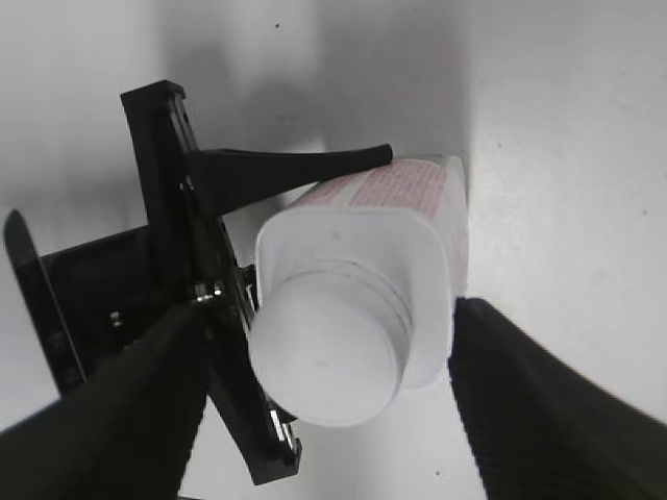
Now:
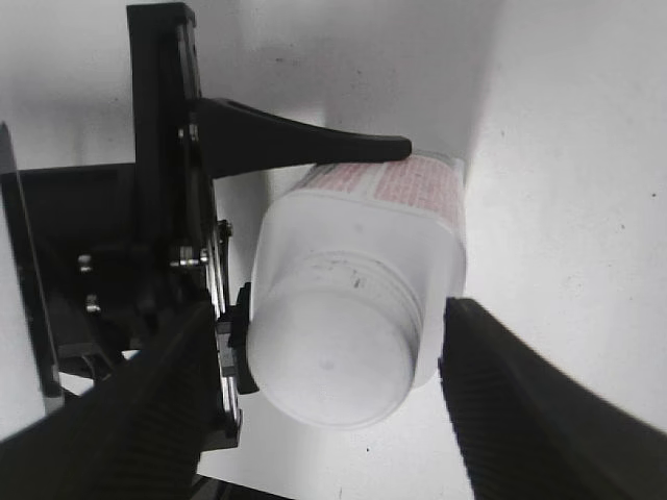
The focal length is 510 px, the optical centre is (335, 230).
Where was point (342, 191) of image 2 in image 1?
[320, 204]
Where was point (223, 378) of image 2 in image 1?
[272, 411]
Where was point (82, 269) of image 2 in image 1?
[115, 324]
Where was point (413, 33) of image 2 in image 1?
[383, 53]
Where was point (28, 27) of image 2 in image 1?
[62, 131]
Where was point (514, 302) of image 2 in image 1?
[551, 286]
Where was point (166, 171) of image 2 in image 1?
[175, 224]
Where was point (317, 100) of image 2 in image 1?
[313, 134]
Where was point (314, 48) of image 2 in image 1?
[299, 88]
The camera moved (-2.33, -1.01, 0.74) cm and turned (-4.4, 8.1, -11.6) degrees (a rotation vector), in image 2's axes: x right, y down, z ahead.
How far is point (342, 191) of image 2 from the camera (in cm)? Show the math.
Same point in image 1: (320, 204)
Lens distortion: small
Without the rotation = (320, 204) rotated by (4.4, -8.1, 11.6) degrees = (257, 154)
Shift in x = 257 - 342 = -85 px
Pixels from centre = 257 - 335 = -78 px
Depth = (focal length * move right - pixels from centre * move ahead) / shift = (510 * (-2.33) - (-78) * 0.74) / (-85) = (-1188.3 - (-57.72)) / (-85) = -1130.58 / (-85) = 13.3 cm
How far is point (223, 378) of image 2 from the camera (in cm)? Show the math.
Same point in image 1: (272, 411)
Lens distortion: small
Without the rotation = (272, 411) rotated by (4.4, -8.1, 11.6) degrees = (168, 350)
Shift in x = 168 - 223 = -55 px
Pixels from centre = 168 - 335 = -167 px
Depth = (focal length * move right - pixels from centre * move ahead) / shift = (510 * (-2.33) - (-167) * 0.74) / (-55) = (-1188.3 - (-123.58)) / (-55) = -1064.72 / (-55) = 19.4 cm
